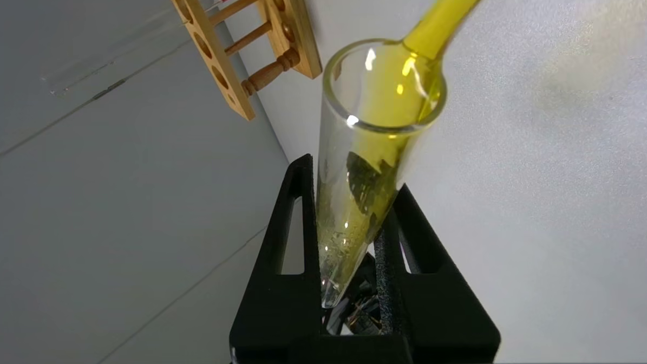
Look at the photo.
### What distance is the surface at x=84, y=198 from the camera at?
~48.1 cm.

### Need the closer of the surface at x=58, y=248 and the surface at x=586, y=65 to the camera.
The surface at x=586, y=65.

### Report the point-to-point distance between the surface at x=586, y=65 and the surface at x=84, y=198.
~56.4 cm.

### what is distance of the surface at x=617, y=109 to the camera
~14.5 cm.

